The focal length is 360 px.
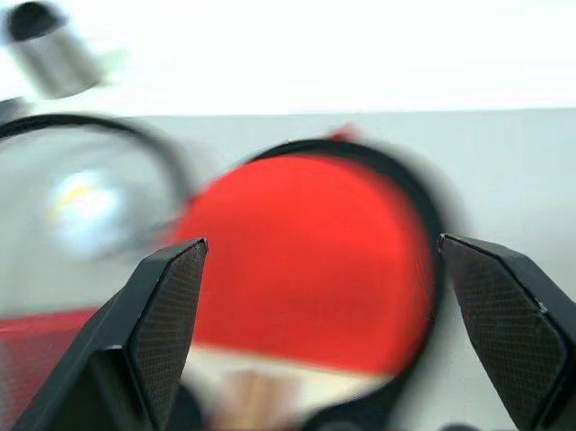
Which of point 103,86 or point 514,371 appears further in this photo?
point 103,86

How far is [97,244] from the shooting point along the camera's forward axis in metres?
0.244

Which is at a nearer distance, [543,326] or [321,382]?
[543,326]

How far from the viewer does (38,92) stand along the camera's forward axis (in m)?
0.465

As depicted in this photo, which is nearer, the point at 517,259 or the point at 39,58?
the point at 517,259

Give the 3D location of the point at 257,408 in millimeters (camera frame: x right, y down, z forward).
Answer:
(-15, 98, 181)

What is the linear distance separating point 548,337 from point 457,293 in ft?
0.121

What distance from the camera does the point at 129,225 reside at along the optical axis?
0.253m

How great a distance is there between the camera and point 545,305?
6.4cm

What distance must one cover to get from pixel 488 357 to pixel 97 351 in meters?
0.080

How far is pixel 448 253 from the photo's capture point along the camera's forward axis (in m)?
0.103

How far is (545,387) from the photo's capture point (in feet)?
0.204

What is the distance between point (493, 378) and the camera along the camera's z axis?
79 mm

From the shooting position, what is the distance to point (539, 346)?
0.063m

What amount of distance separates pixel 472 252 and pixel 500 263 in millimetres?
12

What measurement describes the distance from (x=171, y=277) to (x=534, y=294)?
0.233ft

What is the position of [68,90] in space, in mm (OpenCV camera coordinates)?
(-282, -161, 456)

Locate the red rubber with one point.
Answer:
(307,253)
